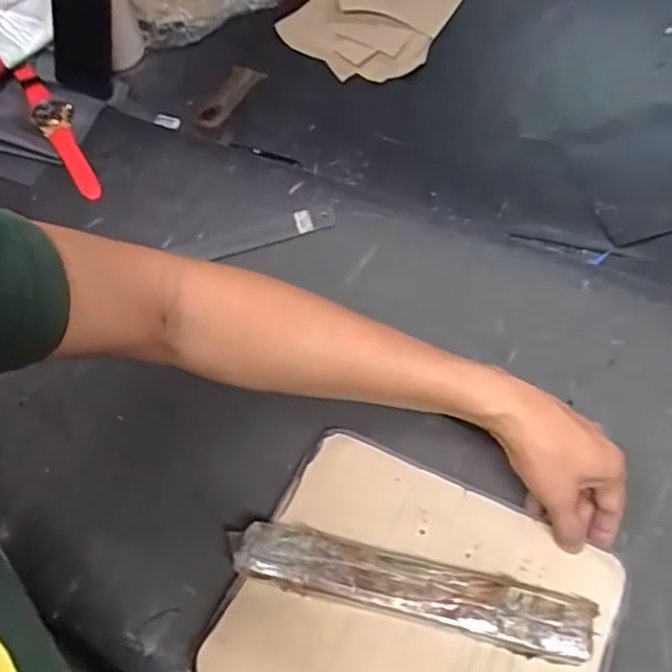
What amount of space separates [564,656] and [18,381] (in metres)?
0.531

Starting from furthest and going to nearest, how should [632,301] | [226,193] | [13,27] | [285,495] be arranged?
[13,27] > [226,193] > [632,301] > [285,495]

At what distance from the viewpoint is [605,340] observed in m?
0.575

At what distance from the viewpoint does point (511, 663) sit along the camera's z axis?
0.455 meters

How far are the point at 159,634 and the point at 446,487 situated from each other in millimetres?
254

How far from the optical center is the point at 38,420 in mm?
603

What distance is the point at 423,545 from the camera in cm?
50.2

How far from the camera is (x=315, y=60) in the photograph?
869 mm

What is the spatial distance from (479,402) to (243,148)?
19.90 inches

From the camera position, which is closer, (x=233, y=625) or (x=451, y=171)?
(x=233, y=625)

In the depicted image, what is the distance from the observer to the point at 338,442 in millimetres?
546

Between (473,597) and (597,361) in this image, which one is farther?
(597,361)

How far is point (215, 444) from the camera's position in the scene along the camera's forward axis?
1.893 ft

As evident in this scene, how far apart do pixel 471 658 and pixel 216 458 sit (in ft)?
0.868

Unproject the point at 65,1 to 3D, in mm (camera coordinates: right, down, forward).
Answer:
(-360, -446, 831)

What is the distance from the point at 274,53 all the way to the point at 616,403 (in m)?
0.678

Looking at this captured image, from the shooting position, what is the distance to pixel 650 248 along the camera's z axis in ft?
2.107

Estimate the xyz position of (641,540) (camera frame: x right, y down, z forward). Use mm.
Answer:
(241, 161, 494)

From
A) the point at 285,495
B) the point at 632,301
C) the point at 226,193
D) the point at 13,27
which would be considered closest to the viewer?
the point at 285,495

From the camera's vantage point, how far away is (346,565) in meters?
0.470

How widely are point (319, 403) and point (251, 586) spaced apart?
6.59 inches

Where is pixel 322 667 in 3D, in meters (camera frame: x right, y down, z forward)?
(-0.009, 0.239, 0.460)

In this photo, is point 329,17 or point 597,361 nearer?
point 597,361
